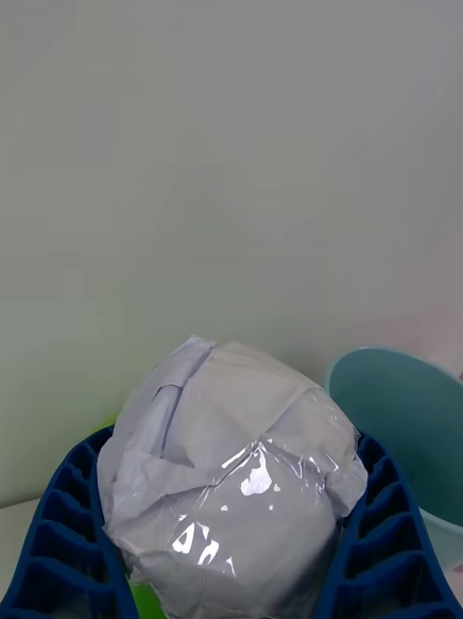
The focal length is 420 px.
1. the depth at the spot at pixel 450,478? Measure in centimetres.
Approximately 36 cm.
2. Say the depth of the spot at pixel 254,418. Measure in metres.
The spot at pixel 254,418 sits about 0.09 m away.
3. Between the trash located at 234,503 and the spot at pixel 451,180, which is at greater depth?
The spot at pixel 451,180 lies farther out.
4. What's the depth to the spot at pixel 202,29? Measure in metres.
I'd estimate 0.23 m.
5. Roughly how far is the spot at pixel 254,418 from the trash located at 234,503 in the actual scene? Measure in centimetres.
Looks like 2 cm.
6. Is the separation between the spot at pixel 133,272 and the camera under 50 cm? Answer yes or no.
Yes.
